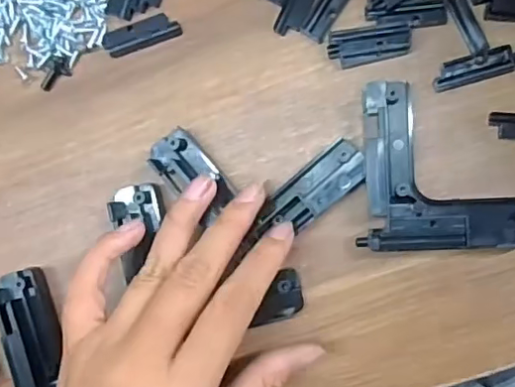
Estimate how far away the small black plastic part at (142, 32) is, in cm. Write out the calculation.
Edges: (103, 48), (177, 21)
Actual size ≈ 3.7 cm
Apparent size = sqrt((177 - 103)^2 + (48 - 21)^2) = 79 px
Focal length ≈ 560 px
Depth = focal length * actual size / apparent size = 560 * 3.7 / 79 = 26.2 cm
